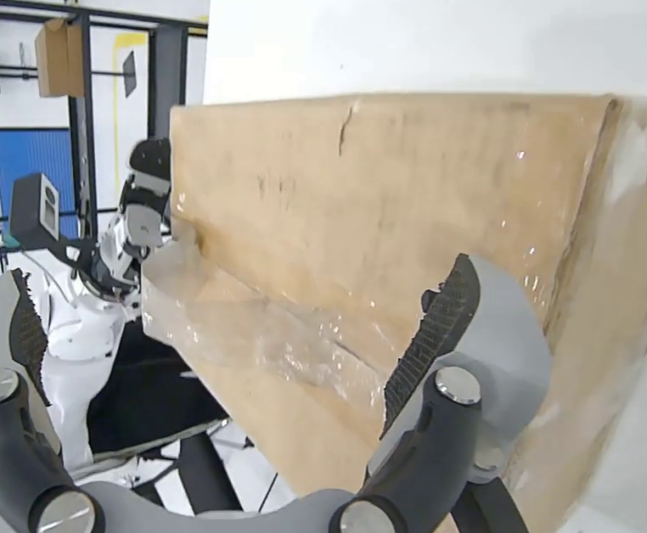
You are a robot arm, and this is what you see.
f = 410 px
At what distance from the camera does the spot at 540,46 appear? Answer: Maybe 265 millimeters.
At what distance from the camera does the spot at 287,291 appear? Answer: Maybe 254 millimeters.
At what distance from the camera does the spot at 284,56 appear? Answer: Maybe 447 millimeters.
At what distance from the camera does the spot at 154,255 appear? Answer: Maybe 333 millimeters.
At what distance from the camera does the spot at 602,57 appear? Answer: Maybe 243 millimeters.
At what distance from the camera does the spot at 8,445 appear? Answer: Maybe 64 millimeters.
